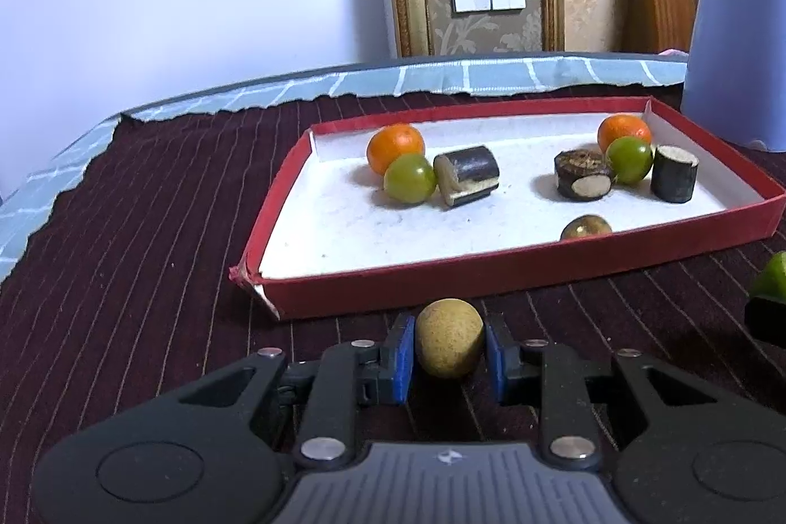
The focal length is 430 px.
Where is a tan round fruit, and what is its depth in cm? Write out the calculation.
Location: (448, 326)
Edge pixels: (449, 298), (449, 378)
Size in pixels = 378 - 298 = 80 px
True size: about 2.8 cm
Depth = focal length * true size / size in pixels = 430 * 2.8 / 80 = 15.1 cm
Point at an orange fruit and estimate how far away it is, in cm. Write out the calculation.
Location: (391, 141)
Edge pixels: (367, 160), (418, 132)
Size in pixels = sqrt((418 - 367)^2 + (160 - 132)^2) = 58 px
True size: about 4.1 cm
Depth = focal length * true size / size in pixels = 430 * 4.1 / 58 = 30.4 cm
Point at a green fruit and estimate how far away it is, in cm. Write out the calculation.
Location: (410, 180)
Edge pixels: (383, 179), (436, 179)
Size in pixels = 436 - 383 = 53 px
True size: about 3.4 cm
Depth = focal length * true size / size in pixels = 430 * 3.4 / 53 = 27.6 cm
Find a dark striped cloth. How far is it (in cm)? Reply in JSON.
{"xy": [119, 306], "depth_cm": 21.3}
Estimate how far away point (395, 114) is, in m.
0.34
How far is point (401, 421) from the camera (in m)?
0.15
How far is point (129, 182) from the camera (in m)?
0.37
